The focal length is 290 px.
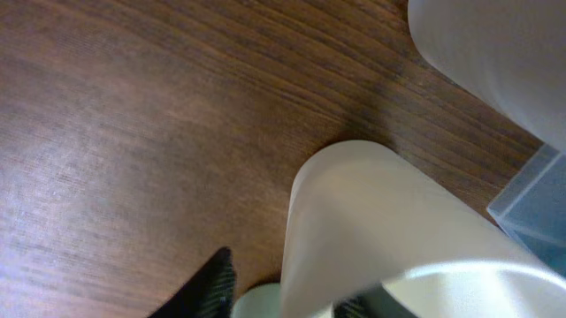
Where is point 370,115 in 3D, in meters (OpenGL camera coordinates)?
(0.039, 0.020, -0.130)

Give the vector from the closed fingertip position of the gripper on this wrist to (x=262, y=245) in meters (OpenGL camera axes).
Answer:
(-0.012, -0.015, -0.069)

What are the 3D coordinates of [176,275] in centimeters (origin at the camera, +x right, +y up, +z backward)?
(-6.5, -7.0, -17.3)

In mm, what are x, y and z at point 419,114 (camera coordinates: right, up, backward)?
(62, 21, -131)

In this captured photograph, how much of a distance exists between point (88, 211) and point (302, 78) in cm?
12.9

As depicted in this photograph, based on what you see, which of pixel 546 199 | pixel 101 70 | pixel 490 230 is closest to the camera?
pixel 490 230

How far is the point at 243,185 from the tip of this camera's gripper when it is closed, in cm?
5.7

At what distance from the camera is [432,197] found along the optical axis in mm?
77

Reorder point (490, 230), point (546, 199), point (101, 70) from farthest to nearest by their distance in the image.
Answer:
point (546, 199) → point (101, 70) → point (490, 230)

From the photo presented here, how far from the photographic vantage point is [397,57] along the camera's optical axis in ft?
0.39

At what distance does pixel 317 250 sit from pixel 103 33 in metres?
0.11

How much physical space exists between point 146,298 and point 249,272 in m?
0.07

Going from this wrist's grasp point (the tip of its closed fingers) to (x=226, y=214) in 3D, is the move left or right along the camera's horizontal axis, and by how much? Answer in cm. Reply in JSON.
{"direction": "left", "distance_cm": 3.0}

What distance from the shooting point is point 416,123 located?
133mm

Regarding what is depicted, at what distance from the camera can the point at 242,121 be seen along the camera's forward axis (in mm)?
130

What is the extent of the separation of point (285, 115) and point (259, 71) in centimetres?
2.2

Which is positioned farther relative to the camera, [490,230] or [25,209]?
[25,209]

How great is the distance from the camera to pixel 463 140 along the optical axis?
0.454 feet

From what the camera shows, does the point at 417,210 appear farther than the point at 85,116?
No

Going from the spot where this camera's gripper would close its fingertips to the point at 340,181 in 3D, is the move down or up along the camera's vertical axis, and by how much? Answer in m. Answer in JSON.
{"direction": "up", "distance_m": 0.027}

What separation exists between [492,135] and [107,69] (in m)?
0.18

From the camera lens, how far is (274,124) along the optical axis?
0.430 ft

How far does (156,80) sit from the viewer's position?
4.72 inches

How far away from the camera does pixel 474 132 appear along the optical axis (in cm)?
13.6

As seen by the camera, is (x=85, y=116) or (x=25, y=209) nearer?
(x=85, y=116)

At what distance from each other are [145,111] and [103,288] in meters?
0.12

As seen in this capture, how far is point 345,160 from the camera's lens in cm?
11.0
